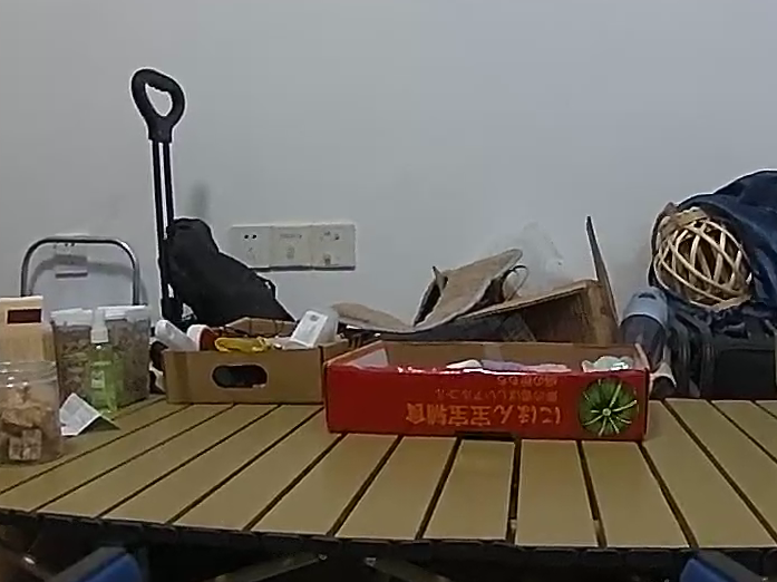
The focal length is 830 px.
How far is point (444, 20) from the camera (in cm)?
154.5
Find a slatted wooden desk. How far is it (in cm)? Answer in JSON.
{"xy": [467, 484], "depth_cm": 66.0}
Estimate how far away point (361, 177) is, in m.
1.605
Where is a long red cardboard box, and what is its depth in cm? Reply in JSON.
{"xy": [486, 403], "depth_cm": 81.8}
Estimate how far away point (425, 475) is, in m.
0.693
